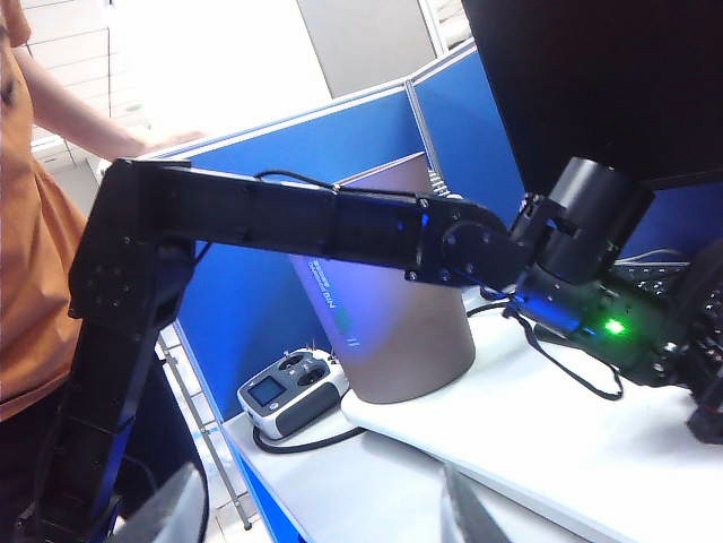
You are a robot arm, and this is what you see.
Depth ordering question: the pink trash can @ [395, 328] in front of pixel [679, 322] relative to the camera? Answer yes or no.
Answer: no
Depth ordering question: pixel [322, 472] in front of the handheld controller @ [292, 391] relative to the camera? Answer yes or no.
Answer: yes
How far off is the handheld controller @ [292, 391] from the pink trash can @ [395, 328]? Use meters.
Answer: Straight line: 0.263 meters.
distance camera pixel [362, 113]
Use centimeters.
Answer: 99.6 centimeters from the camera.
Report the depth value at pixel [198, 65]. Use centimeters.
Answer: 204.5 centimeters or so.
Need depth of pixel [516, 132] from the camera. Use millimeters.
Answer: It's about 659 millimeters away.
